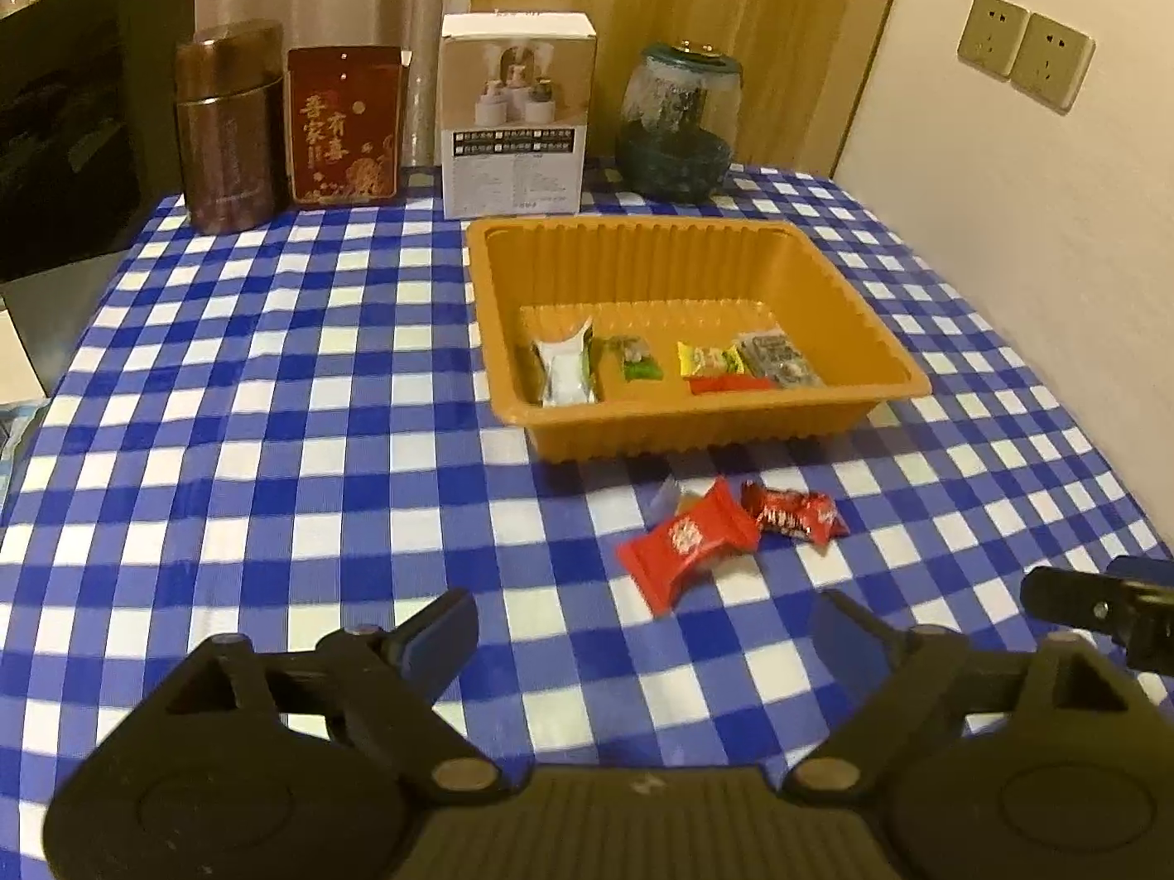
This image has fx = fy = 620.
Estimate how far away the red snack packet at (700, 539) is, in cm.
31.5
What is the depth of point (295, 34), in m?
1.012
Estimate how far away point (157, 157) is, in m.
0.532
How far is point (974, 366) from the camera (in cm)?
52.0
